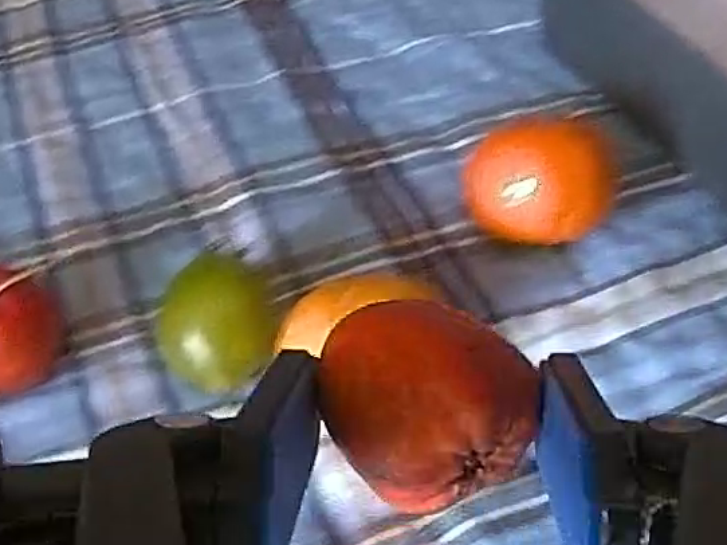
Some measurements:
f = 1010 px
Q1. Assuming the tangerine at [542, 180] stays put, should the green fruit at [213, 320] be carried down or up in the picture to reach it?
A1. Up

Q2. The red fruit at [424, 423] stays where it is. Does the tangerine at [542, 180] need to be moved left or right to reach it?
A2. Left

Q3. As the image shows it, is the green fruit at [213, 320] left or right of the tangerine at [542, 180]?
A3. Left

Q4. Given a 70 mm finger opening, is the tangerine at [542, 180] narrow enough? Answer yes or no.
A4. Yes

Q5. hey, quick one: if someone slid the red fruit at [424, 423] over to the green fruit at [213, 320], would it be getting closer to the camera or farther from it?
A5. Farther

Q6. vertically in the picture, does the red fruit at [424, 423] go down or up to reach the tangerine at [542, 180]?
A6. Up

